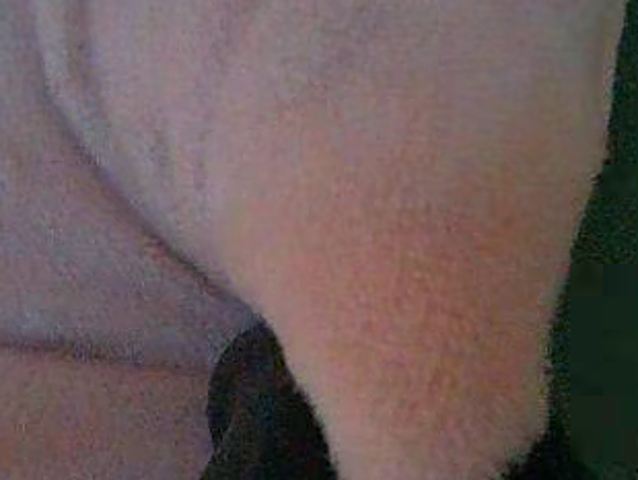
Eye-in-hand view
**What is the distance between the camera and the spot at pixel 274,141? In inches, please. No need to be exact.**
3 inches.

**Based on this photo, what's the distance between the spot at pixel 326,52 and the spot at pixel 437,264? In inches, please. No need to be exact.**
1 inch.

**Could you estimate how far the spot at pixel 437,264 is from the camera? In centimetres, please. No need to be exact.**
6 centimetres.

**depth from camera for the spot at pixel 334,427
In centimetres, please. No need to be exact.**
6 centimetres.

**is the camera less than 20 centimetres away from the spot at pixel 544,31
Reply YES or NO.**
YES.

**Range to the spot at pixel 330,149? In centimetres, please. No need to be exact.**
7 centimetres.

